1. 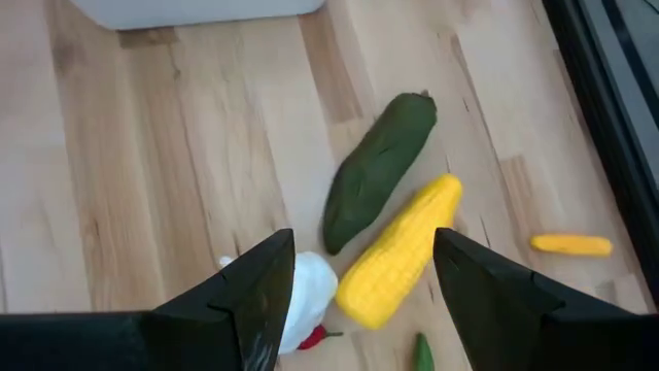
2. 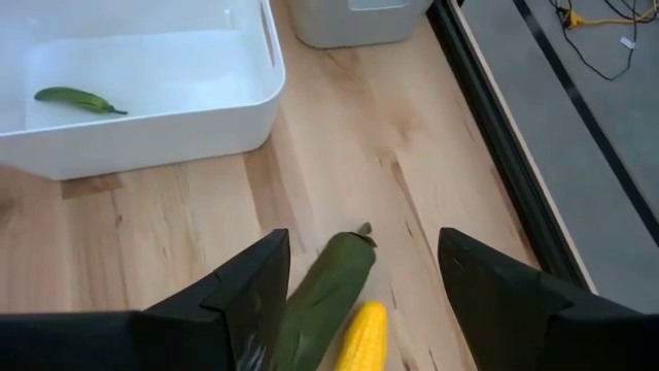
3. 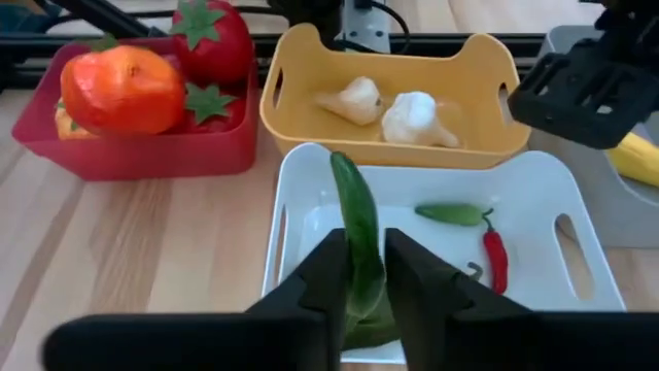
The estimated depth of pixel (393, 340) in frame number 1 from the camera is 23.3 cm.
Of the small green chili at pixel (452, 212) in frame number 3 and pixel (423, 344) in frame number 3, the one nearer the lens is pixel (423, 344) in frame number 3.
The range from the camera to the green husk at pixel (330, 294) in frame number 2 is 22.7 cm.
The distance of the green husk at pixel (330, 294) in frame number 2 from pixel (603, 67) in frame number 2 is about 209.7 cm.
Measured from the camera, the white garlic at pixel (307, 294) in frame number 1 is 18.3 cm away.
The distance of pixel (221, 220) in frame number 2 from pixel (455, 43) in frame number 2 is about 28.9 cm.
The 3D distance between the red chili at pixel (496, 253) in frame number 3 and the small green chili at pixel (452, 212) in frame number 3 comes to 4.7 cm.
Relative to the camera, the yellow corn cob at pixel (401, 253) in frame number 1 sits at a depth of 21.0 cm.
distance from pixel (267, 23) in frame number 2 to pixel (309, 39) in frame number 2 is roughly 8.6 cm
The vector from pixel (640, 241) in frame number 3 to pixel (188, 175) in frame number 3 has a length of 39.2 cm.
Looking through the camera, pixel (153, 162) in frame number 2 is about 24.8 cm away.
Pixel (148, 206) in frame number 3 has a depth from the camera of 30.1 cm.
